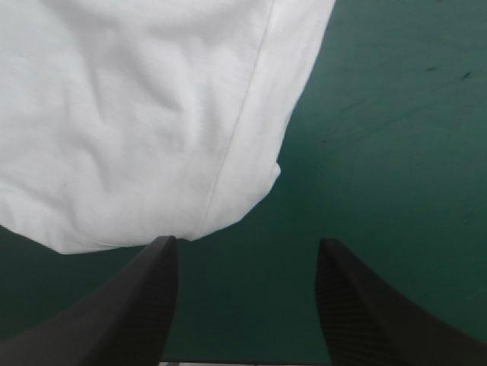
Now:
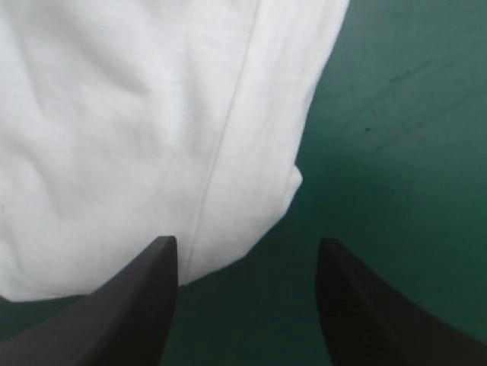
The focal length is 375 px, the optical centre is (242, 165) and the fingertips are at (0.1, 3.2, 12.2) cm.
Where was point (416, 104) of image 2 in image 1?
[356, 126]
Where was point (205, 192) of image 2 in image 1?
[217, 176]
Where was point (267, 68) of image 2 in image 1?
[261, 98]
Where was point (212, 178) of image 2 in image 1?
[223, 166]
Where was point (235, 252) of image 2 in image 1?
[235, 216]
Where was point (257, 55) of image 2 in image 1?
[255, 90]
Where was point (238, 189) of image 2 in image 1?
[240, 175]
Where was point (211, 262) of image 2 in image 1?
[218, 223]
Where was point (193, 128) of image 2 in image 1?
[210, 134]
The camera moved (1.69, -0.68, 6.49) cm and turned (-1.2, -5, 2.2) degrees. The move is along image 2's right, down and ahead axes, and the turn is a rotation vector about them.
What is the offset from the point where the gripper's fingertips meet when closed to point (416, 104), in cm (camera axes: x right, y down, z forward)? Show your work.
Match in image 1: (356, 126)
Lens distortion: small
Corrected for the turn = (356, 126) rotated by (1.2, 5, -2.2) degrees = (391, 112)
Disparity in x = 391 − 416 = -25 px
Pixels from centre = 391 − 242 = 149 px
Depth = (focal length × move right − pixels from centre × move ahead) / disparity = (375 × 1.69 − 149 × 6.49) / (-25) = (633.75 − 967.01) / (-25) = -333.26 / (-25) = 13.3 cm
Right of the camera = (x − centre x) × depth / focal length = (416 − 242) × 13.3 / 375 = 6.2 cm
Down from the camera = (y − centre y) × depth / focal length = (104 − 165) × 13.3 / 375 = -2.2 cm
From the fingertips = (right, down, depth) − fingertips = (6.2, -2.2, 13.3) − (0.1, 3.2, 12.2) = (6.1, -5.4, 1.1) cm
Between the fingers? no
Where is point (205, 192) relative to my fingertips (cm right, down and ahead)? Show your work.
Match in image 1: (217, 176)
Lens distortion: small
Corrected for the turn = (217, 176) rotated by (1.2, 5, -2.2) degrees = (250, 168)
Disparity in x = 250 − 205 = 45 px
Pixels from centre = 250 − 242 = 8 px
Depth = (focal length × move right − pixels from centre × move ahead) / disparity = (375 × 1.69 − 8 × 6.49) / 45 = (633.75 − 51.92) / 45 = 581.83 / 45 = 12.9 cm
Right of the camera = (x − centre x) × depth / focal length = (205 − 242) × 12.9 / 375 = -1.3 cm
Down from the camera = (y − centre y) × depth / focal length = (192 − 165) × 12.9 / 375 = 0.9 cm
From the fingertips = (right, down, depth) − fingertips = (-1.3, 0.9, 12.9) − (0.1, 3.2, 12.2) = (-1.4, -2.3, 0.7) cm
Between the fingers? no
